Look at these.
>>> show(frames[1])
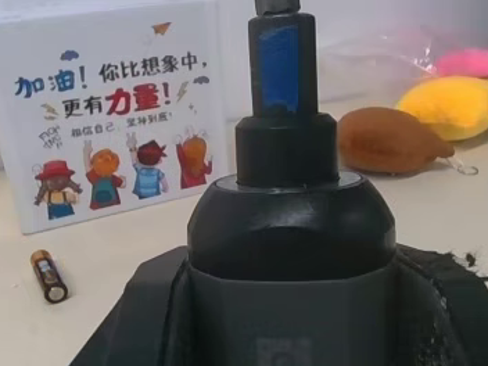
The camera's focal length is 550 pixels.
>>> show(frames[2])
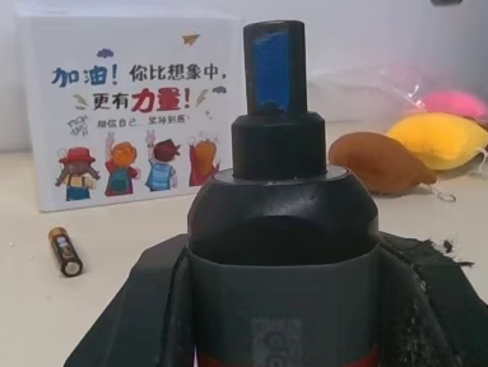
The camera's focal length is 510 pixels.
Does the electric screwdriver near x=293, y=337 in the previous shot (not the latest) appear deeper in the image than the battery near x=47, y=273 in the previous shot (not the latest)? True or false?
False.
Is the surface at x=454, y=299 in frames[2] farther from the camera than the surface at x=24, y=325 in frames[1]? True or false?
False.
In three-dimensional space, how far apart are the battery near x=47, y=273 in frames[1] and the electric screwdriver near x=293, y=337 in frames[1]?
279 mm.
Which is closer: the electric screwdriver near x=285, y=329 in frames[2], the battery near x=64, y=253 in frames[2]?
The electric screwdriver.
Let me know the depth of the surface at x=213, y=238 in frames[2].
81 mm.
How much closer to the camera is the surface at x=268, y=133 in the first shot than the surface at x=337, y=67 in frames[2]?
577 mm.
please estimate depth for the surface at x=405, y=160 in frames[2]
470 mm.
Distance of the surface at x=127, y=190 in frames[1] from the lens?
421 mm.
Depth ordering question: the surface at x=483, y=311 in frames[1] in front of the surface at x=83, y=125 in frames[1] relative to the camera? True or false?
True.
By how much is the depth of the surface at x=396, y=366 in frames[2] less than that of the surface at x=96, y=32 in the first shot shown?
294 mm.
